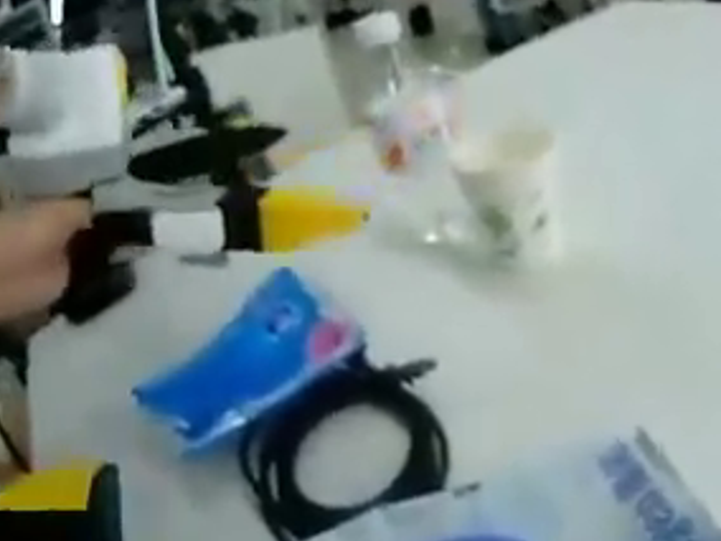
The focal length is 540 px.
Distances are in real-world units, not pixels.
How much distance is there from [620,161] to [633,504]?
32.3 centimetres

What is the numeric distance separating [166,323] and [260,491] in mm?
240

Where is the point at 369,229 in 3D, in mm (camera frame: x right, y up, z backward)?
(8, 36, -474)

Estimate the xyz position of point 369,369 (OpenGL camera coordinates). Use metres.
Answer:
(0.004, -0.056, -0.304)

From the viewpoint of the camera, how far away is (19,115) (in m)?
0.210

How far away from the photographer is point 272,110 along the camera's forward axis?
2090 mm

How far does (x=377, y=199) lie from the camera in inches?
20.37

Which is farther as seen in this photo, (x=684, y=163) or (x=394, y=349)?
(x=684, y=163)

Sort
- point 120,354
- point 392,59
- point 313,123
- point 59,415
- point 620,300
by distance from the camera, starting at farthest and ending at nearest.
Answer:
point 313,123 → point 120,354 → point 59,415 → point 392,59 → point 620,300

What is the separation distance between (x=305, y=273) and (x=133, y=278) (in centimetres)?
23.2

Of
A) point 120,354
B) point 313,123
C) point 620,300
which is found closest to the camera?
point 620,300

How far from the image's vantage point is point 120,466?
32.7 cm

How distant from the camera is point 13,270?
0.779ft

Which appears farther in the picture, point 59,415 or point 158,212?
point 59,415

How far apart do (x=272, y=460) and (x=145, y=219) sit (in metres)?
0.142

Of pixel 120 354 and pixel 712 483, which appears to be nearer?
pixel 712 483

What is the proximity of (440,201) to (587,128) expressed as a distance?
8.05 inches

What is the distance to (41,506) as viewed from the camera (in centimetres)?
8.4

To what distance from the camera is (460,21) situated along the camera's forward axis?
411.6 cm

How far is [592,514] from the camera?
18.9cm

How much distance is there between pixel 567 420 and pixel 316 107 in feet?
6.748

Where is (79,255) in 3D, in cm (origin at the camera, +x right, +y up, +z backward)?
(-15.5, 0.6, -26.9)

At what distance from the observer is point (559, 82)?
620mm
